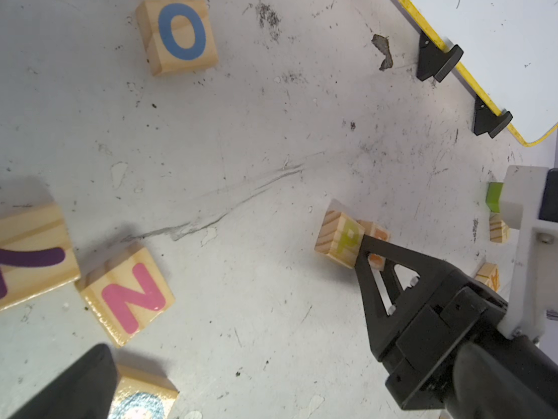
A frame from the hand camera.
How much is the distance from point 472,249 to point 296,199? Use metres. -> 0.300 metres
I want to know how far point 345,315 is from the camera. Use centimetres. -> 26.9 centimetres
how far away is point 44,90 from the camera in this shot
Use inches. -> 5.4 inches
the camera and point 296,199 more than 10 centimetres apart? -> yes
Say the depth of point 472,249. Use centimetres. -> 41.7 centimetres
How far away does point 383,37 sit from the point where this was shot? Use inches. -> 10.7 inches
